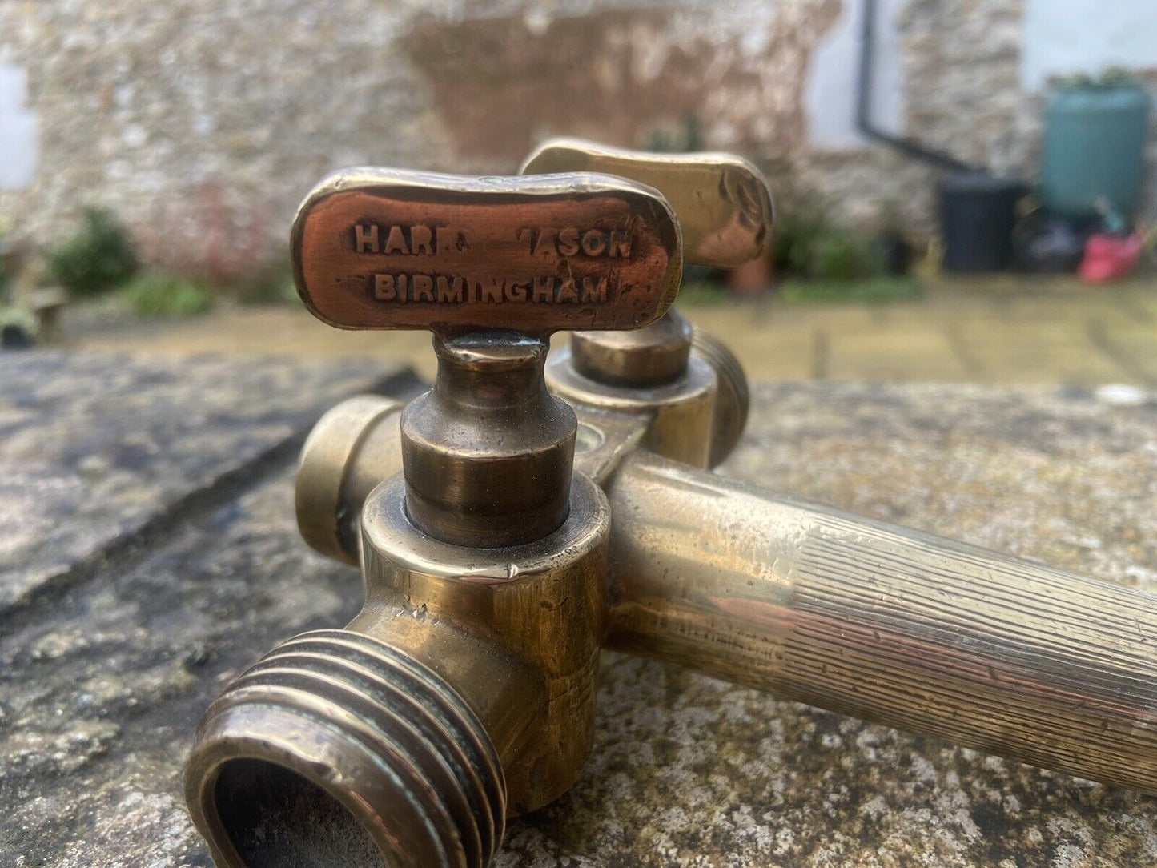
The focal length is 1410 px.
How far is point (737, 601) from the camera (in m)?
0.209
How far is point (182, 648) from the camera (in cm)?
23.2
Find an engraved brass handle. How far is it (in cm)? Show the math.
Position in the image: (485, 252)
Edge pixels: (291, 246), (679, 256)
Size in the image = sqrt((679 - 291)**2 + (256 - 246)**2) = 388 px
Real size ~ 5.3 cm
Distance from the camera = focal length * real size / size in the image = 1410 * 5.3 / 388 = 19.3 cm
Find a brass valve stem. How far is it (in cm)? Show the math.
Position in the image: (488, 444)
Edge pixels: (485, 546), (492, 333)
Size in the image = sqrt((492 - 485)**2 + (546 - 333)**2) = 213 px
Real size ~ 3.0 cm
Distance from the camera = focal length * real size / size in the image = 1410 * 3.0 / 213 = 19.9 cm
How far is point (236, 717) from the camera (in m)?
0.192
